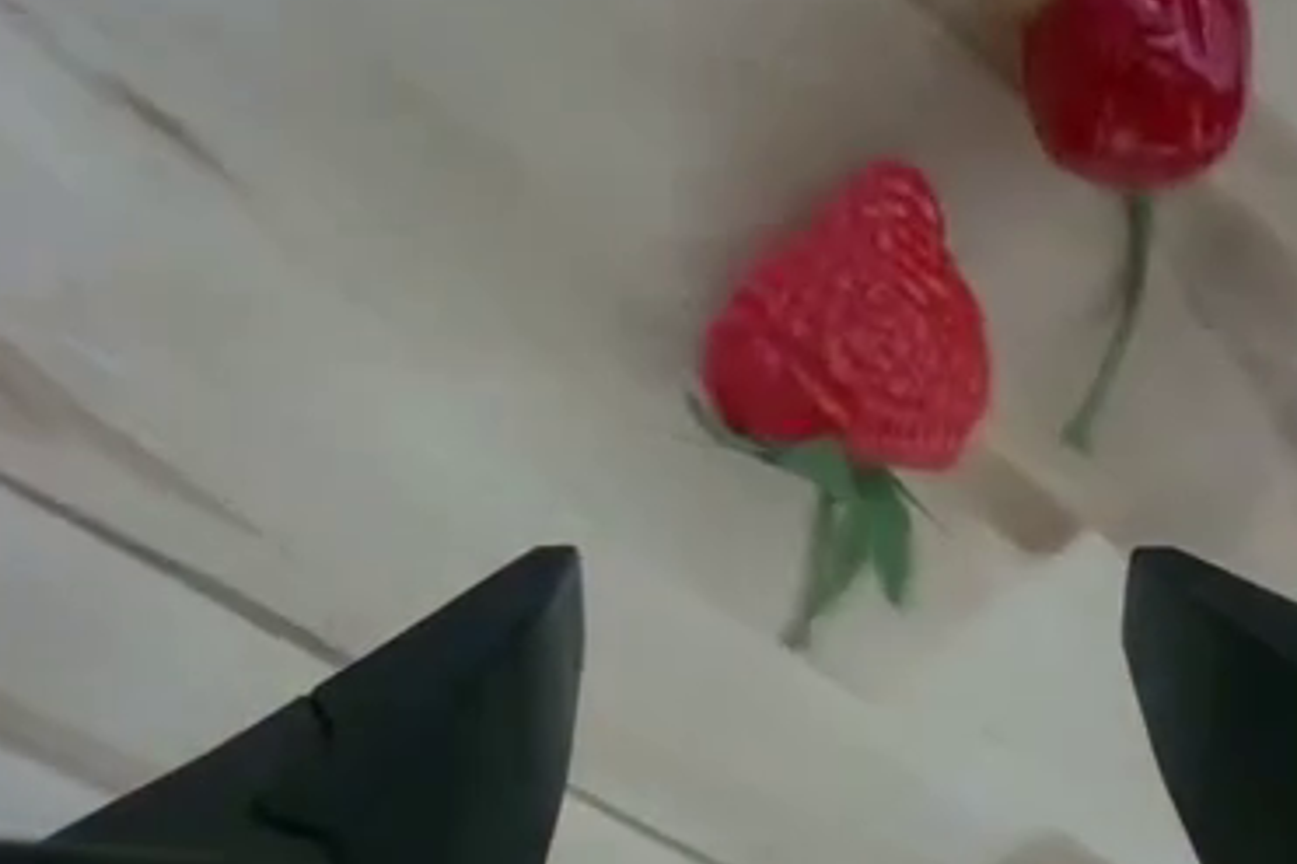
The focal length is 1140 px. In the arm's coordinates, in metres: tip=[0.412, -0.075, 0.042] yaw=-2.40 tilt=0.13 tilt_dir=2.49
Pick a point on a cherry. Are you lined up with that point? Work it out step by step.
Cherry: at (1141, 64)
Going straight down, the gripper lands at: (874, 495)
Error right in the image: about 0.026 m
Error up in the image: about 0.046 m
Image right, in the arm's axes = (cos(yaw), sin(yaw)) = (cos(-2.40), sin(-2.40)) = (-0.737, -0.675)
Image up, in the arm's axes = (-sin(yaw), cos(yaw)) = (0.675, -0.737)
Move = error right * image right + error up * image up = 0.026 * (-0.737, -0.675) + 0.046 * (0.675, -0.737) = (0.012, -0.051) m
Target = tip + move = (0.412, -0.075) + (0.012, -0.051) = (0.424, -0.126) m
Distance to move = sqrt(0.012^2 + (-0.051)^2) = 0.052 m
Lined up (within 0.02 m)? 0.052 >= 0.02, so no
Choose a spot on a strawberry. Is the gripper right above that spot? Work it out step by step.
Strawberry: at (854, 334)
Going straight down, the gripper lands at: (874, 495)
Error right in the image: about -0.004 m
Error up in the image: about 0.020 m
Image right, in the arm's axes = (cos(yaw), sin(yaw)) = (cos(-2.40), sin(-2.40)) = (-0.737, -0.675)
Image up, in the arm's axes = (-sin(yaw), cos(yaw)) = (0.675, -0.737)
Move = error right * image right + error up * image up = -0.004 * (-0.737, -0.675) + 0.020 * (0.675, -0.737) = (0.016, -0.012) m
Target = tip + move = (0.412, -0.075) + (0.016, -0.012) = (0.428, -0.087) m
Distance to move = sqrt(0.016^2 + (-0.012)^2) = 0.02000 m
Lined up (within 0.02 m)? 0.02000 >= 0.02, so no
